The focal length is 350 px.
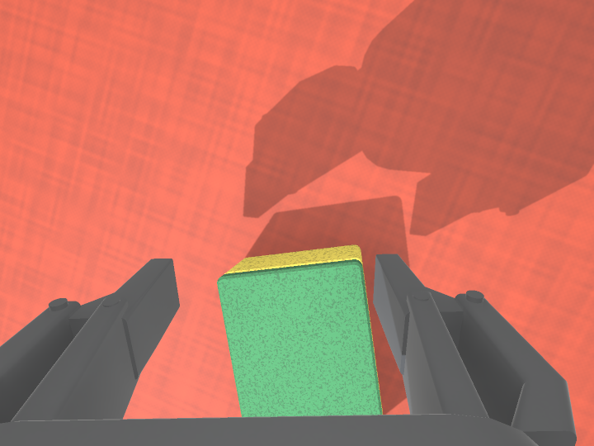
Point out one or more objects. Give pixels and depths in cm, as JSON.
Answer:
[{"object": "sponge", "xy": [301, 334], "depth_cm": 14.4}]

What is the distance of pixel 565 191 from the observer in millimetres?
155

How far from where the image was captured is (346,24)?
159 mm

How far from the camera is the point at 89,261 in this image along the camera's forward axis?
197mm

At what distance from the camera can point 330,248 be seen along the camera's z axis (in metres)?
0.171

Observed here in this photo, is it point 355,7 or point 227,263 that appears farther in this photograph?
point 227,263

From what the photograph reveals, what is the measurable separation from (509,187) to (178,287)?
0.172 metres

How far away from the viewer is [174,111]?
178 mm

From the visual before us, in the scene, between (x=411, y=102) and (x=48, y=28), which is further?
(x=48, y=28)

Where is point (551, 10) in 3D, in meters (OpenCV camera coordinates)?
(0.107, -0.089, 0.146)

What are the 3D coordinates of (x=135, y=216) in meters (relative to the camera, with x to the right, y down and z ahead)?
(-0.087, -0.003, 0.189)

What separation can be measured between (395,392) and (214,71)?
18.6 centimetres

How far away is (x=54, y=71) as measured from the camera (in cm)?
18.5

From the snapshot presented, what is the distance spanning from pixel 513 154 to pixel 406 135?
48 millimetres

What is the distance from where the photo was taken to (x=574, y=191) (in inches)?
6.07

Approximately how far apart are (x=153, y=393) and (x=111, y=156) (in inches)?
5.37

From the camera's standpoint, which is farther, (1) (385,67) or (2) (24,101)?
(2) (24,101)

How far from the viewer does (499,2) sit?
149 mm
